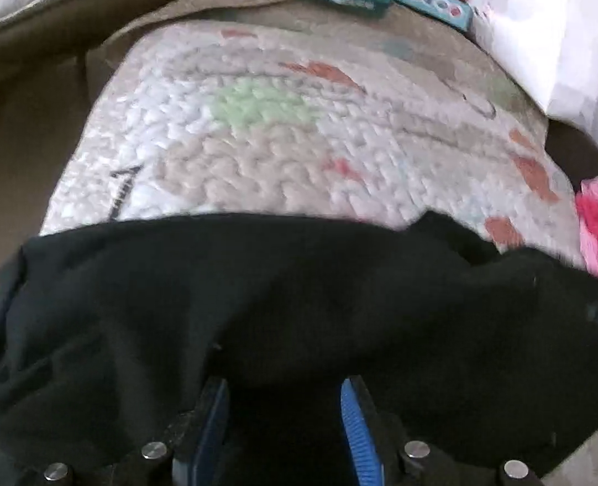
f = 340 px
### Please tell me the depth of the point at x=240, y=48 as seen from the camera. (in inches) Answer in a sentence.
The point at x=240, y=48 has a depth from the camera of 13.1in.

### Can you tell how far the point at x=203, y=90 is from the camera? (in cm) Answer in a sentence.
The z-distance from the camera to the point at x=203, y=90 is 26.7cm.

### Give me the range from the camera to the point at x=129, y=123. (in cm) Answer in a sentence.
From the lens, the point at x=129, y=123 is about 23.3cm away.

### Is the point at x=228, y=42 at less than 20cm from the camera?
Nope

